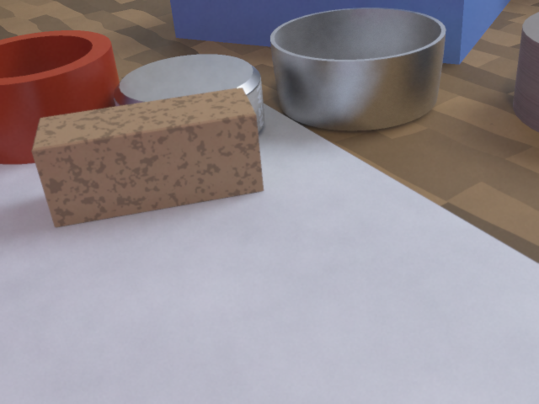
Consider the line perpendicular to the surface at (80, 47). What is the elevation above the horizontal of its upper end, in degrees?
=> 0
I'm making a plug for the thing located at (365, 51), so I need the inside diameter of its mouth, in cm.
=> 10.0
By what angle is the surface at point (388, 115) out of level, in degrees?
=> 85
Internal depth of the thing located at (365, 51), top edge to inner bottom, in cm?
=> 4.0
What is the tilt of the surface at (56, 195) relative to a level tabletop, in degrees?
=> 90
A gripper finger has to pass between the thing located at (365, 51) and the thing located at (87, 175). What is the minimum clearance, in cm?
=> 4.8
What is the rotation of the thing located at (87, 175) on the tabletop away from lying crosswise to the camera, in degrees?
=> 12
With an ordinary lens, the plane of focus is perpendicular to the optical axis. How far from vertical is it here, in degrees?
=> 31
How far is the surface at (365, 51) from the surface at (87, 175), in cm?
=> 23.1
